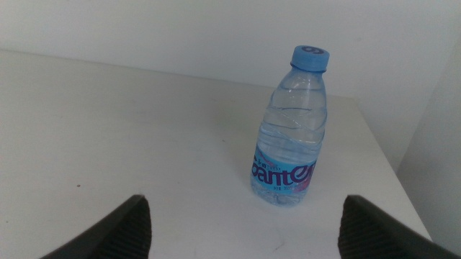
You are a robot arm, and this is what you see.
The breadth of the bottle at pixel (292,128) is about 0.059 meters.
